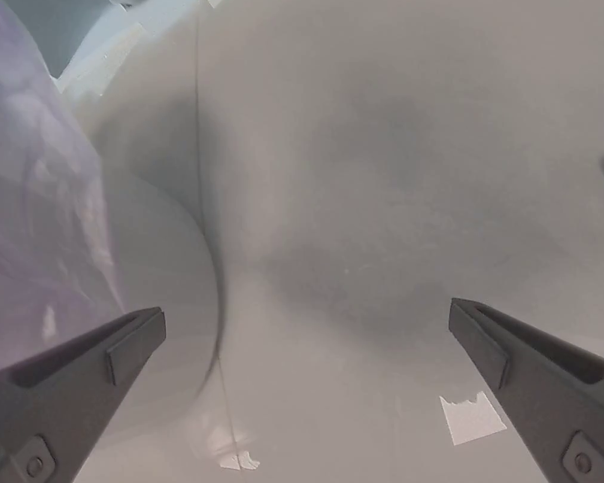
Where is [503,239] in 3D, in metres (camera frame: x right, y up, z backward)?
(0.102, -0.003, -0.142)

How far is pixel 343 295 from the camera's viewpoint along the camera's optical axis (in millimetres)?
169

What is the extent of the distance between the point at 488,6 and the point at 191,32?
293 mm

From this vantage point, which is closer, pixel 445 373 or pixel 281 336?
pixel 445 373

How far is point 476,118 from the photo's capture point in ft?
0.508

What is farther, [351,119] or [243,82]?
[243,82]

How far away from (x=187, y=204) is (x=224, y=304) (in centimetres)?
8.0

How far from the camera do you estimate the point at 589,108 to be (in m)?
0.127

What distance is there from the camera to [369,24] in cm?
19.3

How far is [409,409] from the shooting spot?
147mm

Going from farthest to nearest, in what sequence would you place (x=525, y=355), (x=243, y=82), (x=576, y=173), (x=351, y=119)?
(x=243, y=82)
(x=351, y=119)
(x=576, y=173)
(x=525, y=355)

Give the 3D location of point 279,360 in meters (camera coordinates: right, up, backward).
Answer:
(-0.013, -0.068, -0.176)

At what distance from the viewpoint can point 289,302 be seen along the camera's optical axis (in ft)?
0.590

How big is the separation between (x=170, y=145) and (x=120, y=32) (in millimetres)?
284

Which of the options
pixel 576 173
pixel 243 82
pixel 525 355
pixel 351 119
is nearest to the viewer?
pixel 525 355

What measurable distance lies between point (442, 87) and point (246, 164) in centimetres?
14.2

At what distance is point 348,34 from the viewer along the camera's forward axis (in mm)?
198

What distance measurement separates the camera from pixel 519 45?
0.484 ft

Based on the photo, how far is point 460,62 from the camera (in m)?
0.162

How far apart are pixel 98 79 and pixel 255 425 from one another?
0.431 metres

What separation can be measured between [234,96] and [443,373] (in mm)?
235

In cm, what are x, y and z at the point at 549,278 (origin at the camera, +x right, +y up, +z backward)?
(12.1, -2.5, -13.1)
